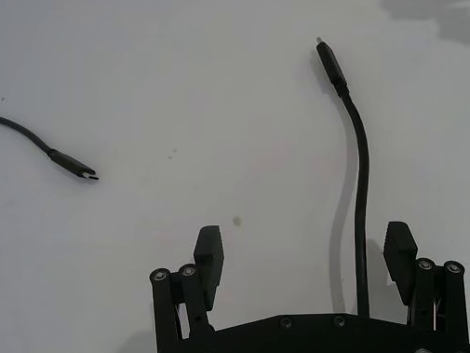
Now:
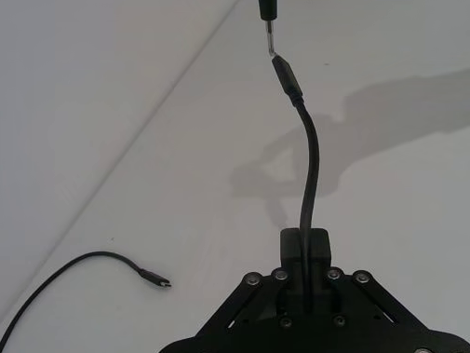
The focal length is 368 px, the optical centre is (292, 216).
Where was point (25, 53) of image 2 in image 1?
out of view
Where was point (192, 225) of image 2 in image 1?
[133, 98]
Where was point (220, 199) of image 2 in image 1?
[178, 67]
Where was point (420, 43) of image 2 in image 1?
out of view
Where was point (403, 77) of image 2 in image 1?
out of view
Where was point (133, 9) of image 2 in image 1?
out of view
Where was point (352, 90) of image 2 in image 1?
out of view
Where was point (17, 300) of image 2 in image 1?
out of view
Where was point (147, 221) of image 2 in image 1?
[64, 77]
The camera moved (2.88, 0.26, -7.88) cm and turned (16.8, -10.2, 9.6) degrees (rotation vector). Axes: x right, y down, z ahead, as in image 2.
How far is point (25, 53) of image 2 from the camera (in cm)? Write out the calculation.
Same point in image 1: out of view, so can't triangulate
Depth by eye ~ 33.0 cm
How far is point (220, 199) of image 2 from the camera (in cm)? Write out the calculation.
Same point in image 1: (178, 67)
Lens distortion: small
Without the rotation = (178, 67) rotated by (-16.8, 10.2, -9.6) degrees = (239, 199)
Parallax in x = 239 - 220 = 19 px
Pixels from centre = 239 - 292 = -53 px
Depth = (focal length * move right - pixels from centre * move ahead) / parallax = (368 * 2.88 - (-53) * (-7.88)) / 19 = (1059.84 - 417.64) / 19 = 642.2 / 19 = 33.8 cm
